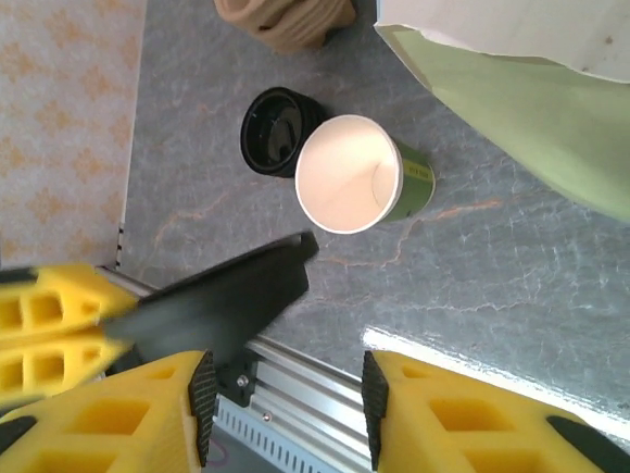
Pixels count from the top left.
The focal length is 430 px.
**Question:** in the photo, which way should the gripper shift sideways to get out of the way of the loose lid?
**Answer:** right

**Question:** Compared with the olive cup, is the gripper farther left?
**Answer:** Yep

